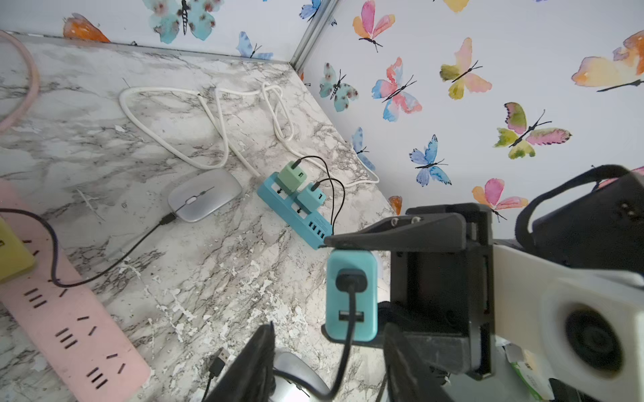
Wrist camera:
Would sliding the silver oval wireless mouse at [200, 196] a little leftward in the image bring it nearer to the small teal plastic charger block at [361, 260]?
No
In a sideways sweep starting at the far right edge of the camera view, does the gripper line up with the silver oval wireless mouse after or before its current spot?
After
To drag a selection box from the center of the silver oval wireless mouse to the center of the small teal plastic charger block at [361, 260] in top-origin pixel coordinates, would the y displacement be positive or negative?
Positive
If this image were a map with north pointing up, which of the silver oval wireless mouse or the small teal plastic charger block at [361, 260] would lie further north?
The silver oval wireless mouse
